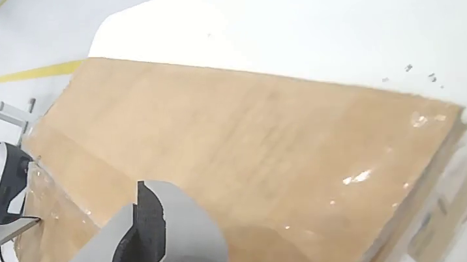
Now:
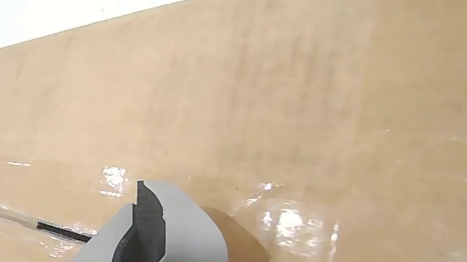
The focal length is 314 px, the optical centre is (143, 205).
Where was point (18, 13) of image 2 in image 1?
[124, 42]
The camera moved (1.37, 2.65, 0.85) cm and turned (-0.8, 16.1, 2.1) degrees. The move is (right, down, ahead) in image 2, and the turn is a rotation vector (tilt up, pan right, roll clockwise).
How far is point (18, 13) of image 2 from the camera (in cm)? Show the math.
Match in image 1: (124, 42)
Lens distortion: too large to triangulate
Estimated depth ≈ 54.3 cm
